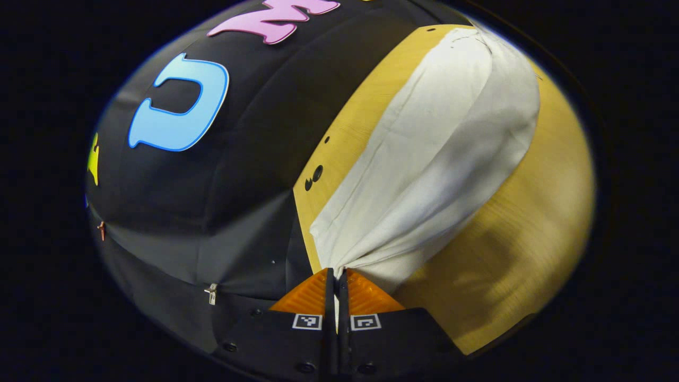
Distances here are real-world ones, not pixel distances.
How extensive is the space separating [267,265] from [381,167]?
0.588 m

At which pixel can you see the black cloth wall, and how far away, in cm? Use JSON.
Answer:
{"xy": [238, 159], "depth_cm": 41.3}

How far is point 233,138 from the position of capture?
14.26 inches

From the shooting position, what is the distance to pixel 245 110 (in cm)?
33.3

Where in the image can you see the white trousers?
(424, 175)

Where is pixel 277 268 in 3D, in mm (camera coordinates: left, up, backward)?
(248, -336, -582)

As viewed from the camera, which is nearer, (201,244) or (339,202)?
(339,202)

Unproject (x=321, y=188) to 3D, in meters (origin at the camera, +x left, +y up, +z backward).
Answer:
(0.047, 0.016, -0.435)

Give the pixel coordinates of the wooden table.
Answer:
(536, 233)

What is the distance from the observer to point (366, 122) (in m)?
0.367

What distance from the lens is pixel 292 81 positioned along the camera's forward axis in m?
0.349

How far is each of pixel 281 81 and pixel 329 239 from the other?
17.88 inches

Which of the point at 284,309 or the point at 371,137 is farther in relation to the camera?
the point at 371,137

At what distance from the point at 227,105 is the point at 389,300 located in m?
0.488

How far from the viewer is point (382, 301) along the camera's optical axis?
0.277 ft

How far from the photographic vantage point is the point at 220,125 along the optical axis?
315mm

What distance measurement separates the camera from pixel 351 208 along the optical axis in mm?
294

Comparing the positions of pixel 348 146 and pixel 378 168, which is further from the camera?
pixel 348 146

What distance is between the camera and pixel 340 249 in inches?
10.81

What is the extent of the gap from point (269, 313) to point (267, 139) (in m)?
0.475
